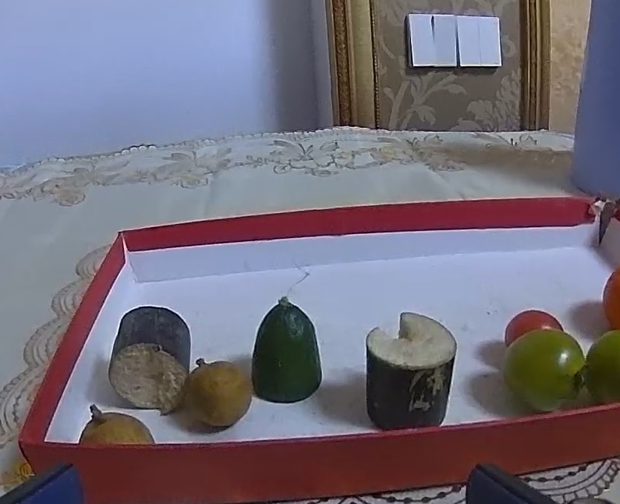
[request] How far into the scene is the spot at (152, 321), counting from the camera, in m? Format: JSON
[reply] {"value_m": 0.235}
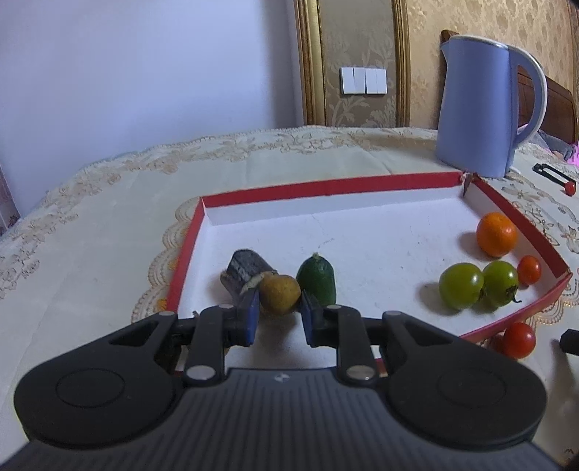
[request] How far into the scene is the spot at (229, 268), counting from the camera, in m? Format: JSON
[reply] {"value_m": 0.172}
